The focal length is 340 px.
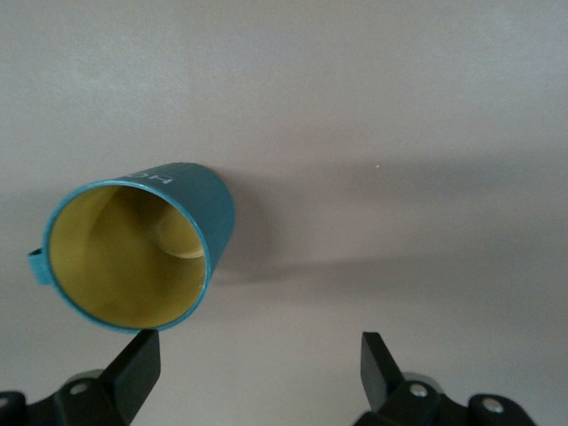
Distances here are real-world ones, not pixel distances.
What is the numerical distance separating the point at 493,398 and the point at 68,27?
11.80 inches

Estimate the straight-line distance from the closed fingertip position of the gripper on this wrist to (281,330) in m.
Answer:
0.131

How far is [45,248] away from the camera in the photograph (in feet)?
0.540

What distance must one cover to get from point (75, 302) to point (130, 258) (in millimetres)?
59

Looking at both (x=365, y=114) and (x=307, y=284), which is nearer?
(x=365, y=114)

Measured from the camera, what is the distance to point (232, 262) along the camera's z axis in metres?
0.273

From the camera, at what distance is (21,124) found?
0.246 meters

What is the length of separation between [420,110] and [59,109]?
255 mm

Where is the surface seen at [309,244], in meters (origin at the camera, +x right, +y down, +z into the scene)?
(0.018, 0.023, 0.267)

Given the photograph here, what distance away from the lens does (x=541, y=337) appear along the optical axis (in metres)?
0.285

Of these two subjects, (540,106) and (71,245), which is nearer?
(71,245)

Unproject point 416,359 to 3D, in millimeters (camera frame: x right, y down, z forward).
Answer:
(112, 125, 294)

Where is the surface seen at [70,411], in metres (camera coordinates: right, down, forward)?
(-0.060, 0.055, 0.095)

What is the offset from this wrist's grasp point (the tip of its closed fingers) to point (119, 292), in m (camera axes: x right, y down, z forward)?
(-0.091, -0.012, 0.044)

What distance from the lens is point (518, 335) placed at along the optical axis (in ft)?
0.936

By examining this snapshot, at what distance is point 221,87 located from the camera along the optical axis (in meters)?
0.236

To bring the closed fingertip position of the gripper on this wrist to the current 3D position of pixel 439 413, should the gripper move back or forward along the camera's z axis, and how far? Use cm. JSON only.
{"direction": "back", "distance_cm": 6.6}

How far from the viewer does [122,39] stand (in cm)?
22.8

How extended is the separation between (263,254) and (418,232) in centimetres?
12.1

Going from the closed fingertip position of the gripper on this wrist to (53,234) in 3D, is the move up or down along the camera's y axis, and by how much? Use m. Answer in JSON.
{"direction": "up", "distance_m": 0.050}

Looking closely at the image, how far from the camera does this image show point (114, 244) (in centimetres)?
22.4

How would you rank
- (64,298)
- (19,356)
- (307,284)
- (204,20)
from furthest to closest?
1. (19,356)
2. (307,284)
3. (204,20)
4. (64,298)

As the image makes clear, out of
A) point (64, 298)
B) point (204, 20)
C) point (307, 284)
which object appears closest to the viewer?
point (64, 298)

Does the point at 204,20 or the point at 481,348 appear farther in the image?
the point at 481,348

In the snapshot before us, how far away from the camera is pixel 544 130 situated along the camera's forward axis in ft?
0.782

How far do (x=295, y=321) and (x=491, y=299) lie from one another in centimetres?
16.1

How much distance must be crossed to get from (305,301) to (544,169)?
0.203 metres
